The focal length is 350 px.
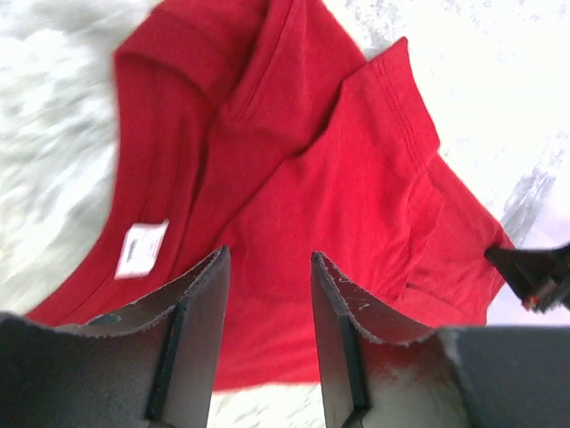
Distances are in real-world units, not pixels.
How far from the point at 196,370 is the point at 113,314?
29mm

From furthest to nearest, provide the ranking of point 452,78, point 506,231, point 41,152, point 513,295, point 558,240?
point 513,295
point 558,240
point 506,231
point 452,78
point 41,152

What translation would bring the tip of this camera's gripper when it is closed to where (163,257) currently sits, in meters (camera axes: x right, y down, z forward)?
(-0.057, 0.004, 0.032)

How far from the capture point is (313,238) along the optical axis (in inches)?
9.39

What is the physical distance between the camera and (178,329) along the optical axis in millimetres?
79

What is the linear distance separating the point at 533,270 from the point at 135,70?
470 mm

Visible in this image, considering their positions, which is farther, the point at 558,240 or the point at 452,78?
the point at 558,240

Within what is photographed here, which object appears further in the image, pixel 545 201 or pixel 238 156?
pixel 545 201

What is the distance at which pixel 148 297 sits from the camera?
3.64 inches

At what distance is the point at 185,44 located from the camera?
5.85 inches

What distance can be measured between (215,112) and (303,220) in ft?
0.29

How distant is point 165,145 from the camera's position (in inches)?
6.42

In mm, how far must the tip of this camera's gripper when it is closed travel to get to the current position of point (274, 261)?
78

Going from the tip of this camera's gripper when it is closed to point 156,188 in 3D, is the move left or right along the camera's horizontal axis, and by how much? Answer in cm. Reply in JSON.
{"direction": "left", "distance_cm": 5.5}

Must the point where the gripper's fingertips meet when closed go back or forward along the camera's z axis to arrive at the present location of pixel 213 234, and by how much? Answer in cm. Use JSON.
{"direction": "forward", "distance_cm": 4.9}

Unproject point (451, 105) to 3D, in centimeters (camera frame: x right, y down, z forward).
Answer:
(14.1, -9.3, 29.1)

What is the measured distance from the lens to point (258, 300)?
234 mm

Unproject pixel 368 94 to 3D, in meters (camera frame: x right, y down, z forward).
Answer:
(0.052, -0.075, 0.215)

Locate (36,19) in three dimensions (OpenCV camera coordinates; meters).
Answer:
(-0.087, -0.069, 0.121)

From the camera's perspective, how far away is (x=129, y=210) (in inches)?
6.53

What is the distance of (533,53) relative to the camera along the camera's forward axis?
0.34 meters

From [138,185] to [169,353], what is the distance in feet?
0.36

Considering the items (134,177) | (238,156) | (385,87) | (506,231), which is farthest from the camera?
(506,231)

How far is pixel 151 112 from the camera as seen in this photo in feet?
0.51

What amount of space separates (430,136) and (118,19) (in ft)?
0.72

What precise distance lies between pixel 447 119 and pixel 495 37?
0.254 ft

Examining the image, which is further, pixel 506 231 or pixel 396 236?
pixel 506 231
